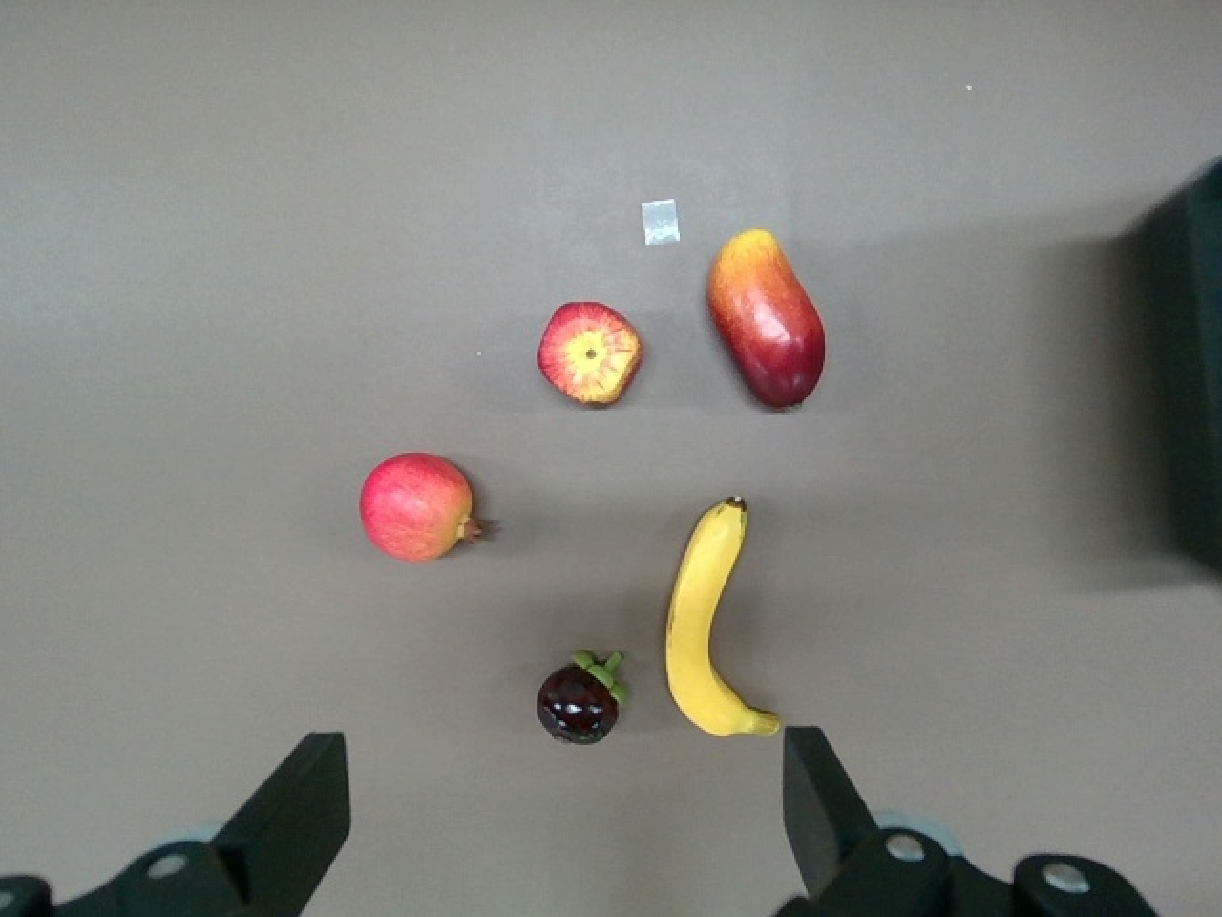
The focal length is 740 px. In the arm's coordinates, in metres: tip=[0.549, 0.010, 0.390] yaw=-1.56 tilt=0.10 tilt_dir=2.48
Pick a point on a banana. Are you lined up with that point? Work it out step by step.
Banana: pixel (701, 696)
Going straight down, the gripper lands at: (637, 461)
Gap right in the picture ~ 0.046 m
Gap up in the picture ~ -0.171 m
Picture right, in the arm's axes = (cos(yaw), sin(yaw)) = (cos(-1.56), sin(-1.56)) = (0.011, -1.000)
Picture up, in the arm's axes = (-sin(yaw), cos(yaw)) = (1.000, 0.011)
Move = gap right * picture right + gap up * picture up = 0.046 * (0.011, -1.000) + (-0.171) * (1.000, 0.011) = (-0.170, -0.048) m
Target = tip + move = (0.549, 0.010) + (-0.170, -0.048) = (0.379, -0.038) m
Distance to move = sqrt((-0.170)**2 + (-0.048)**2) = 0.177 m
Lined up (within 0.02 m)? 0.177 >= 0.02, so no
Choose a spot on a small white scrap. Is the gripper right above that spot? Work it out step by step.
Small white scrap: pixel (659, 214)
Going straight down, the gripper lands at: (637, 461)
Gap right in the picture ~ 0.018 m
Gap up in the picture ~ 0.177 m
Picture right, in the arm's axes = (cos(yaw), sin(yaw)) = (cos(-1.56), sin(-1.56)) = (0.011, -1.000)
Picture up, in the arm's axes = (-sin(yaw), cos(yaw)) = (1.000, 0.011)
Move = gap right * picture right + gap up * picture up = 0.018 * (0.011, -1.000) + 0.177 * (1.000, 0.011) = (0.177, -0.016) m
Target = tip + move = (0.549, 0.010) + (0.177, -0.016) = (0.726, -0.006) m
Distance to move = sqrt(0.177**2 + (-0.016)**2) = 0.178 m
Lined up (within 0.02 m)? 0.178 >= 0.02, so no
